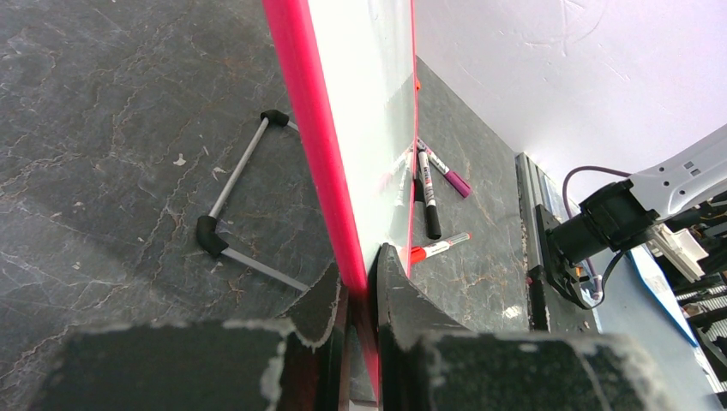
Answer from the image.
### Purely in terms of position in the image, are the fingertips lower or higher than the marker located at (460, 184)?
Lower.

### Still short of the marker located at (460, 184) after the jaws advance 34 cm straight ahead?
Nope.

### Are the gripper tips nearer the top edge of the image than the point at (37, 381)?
Yep.

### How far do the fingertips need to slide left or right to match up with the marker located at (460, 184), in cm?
12 cm to the right.

